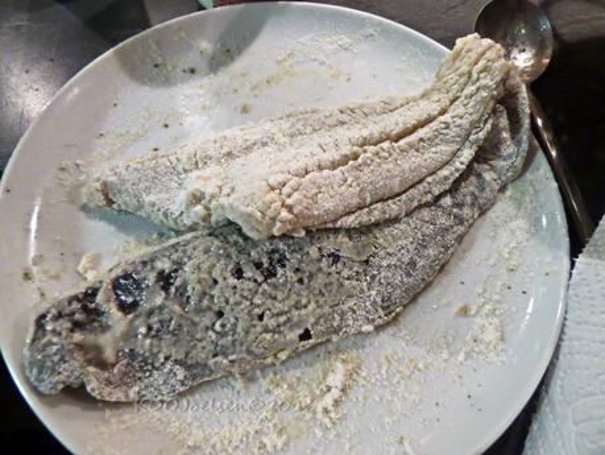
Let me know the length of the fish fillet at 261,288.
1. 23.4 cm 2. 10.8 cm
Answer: 1. 23.4 cm
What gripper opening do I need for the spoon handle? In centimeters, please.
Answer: 0.8 cm.
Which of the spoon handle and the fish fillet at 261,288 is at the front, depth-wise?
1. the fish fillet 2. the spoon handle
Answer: 1. the fish fillet
